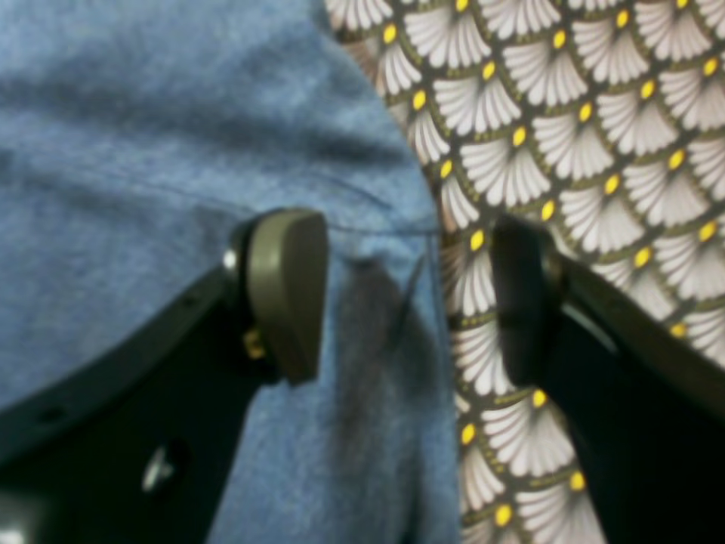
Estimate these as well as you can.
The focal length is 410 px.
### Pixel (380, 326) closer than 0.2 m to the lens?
yes

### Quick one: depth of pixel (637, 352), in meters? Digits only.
0.06

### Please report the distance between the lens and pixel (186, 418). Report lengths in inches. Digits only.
3

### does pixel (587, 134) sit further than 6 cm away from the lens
yes

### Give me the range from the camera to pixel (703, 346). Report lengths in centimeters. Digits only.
13

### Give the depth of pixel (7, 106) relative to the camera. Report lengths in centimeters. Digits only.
15

